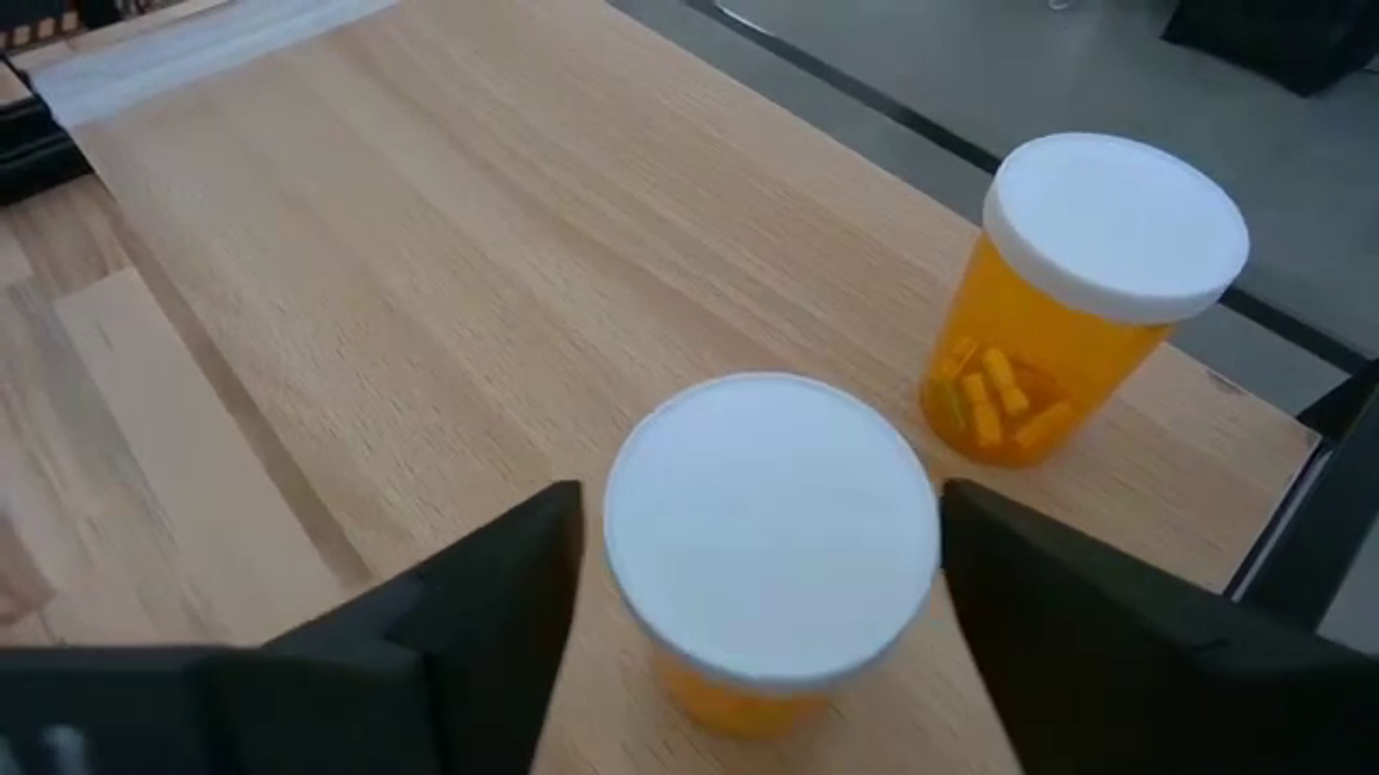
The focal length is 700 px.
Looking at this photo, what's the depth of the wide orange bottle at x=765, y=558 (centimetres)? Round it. Estimated at 9 cm.
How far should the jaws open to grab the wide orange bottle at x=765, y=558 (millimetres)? 41 mm wide.
